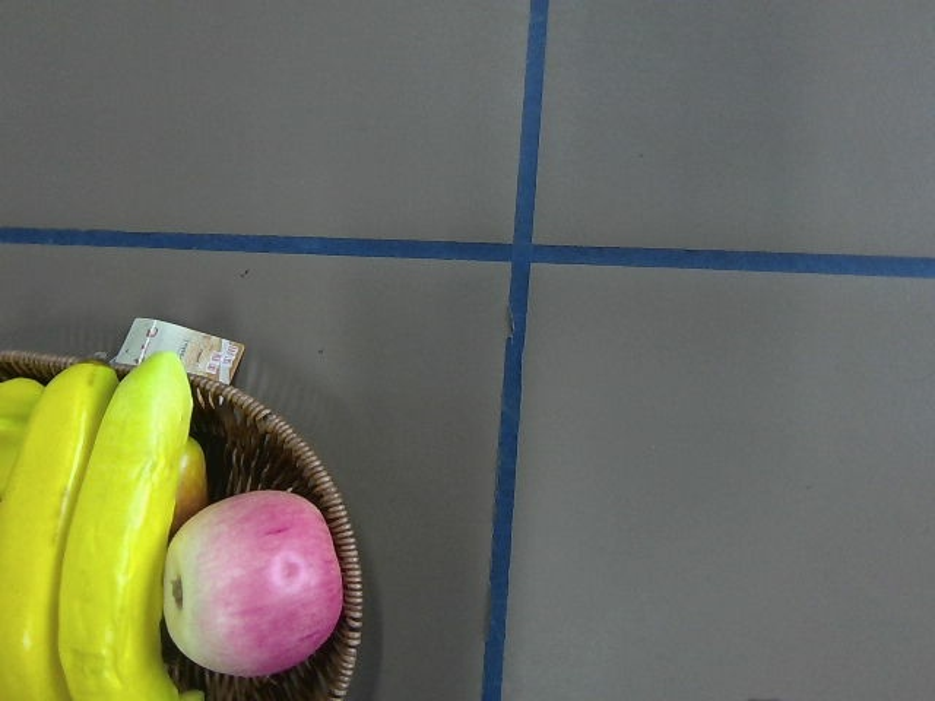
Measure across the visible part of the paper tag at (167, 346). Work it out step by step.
Actual size ≈ 7.0 cm
Edge pixels: (125, 338), (239, 361)
Size in pixels = sqrt((239 - 125)^2 + (361 - 338)^2) = 116 px
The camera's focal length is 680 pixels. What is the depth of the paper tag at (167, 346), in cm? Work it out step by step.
Distance = focal length * actual size / size in pixels = 680 * 7.0 / 116 = 41.0 cm
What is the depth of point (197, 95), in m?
0.40
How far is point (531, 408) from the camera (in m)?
0.36
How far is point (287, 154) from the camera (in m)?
0.39
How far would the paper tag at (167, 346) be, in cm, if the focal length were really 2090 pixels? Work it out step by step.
Distance = focal length * actual size / size in pixels = 2090 * 7.0 / 116 = 126.1 cm
